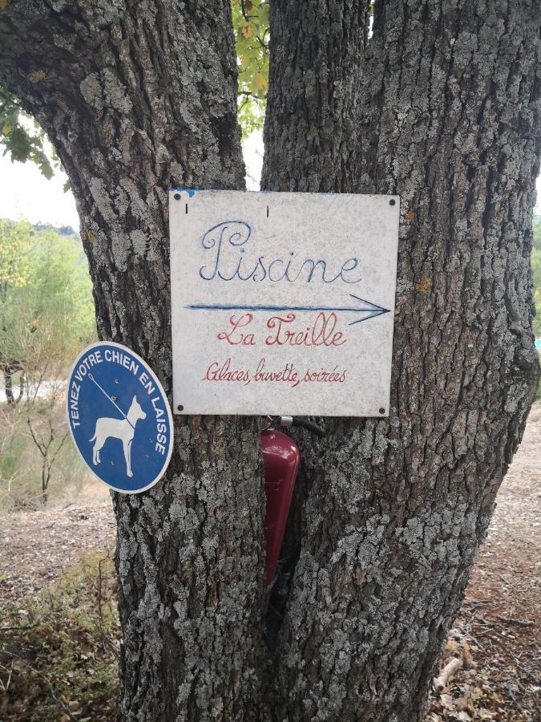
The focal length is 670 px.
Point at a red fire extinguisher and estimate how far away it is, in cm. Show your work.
Position in the image: (279, 485)
Opposite edges: (264, 607), (287, 416)
Span in pixels = √((287 − 264)² + (607 − 416)²) = 192 px
True span ≈ 39.1 cm
Depth = focal length × true span / span in pixels = 670 × 39.1 / 192 = 136.4 cm
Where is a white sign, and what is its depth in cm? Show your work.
Position in the image: (283, 302)
Opposite edges: (171, 236), (390, 366)
Span in pixels = √((390 − 171)² + (366 − 236)²) = 255 px
True span ≈ 45.2 cm
Depth = focal length × true span / span in pixels = 670 × 45.2 / 255 = 118.8 cm
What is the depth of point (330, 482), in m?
1.26
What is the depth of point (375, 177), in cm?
119.7
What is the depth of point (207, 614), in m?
1.25
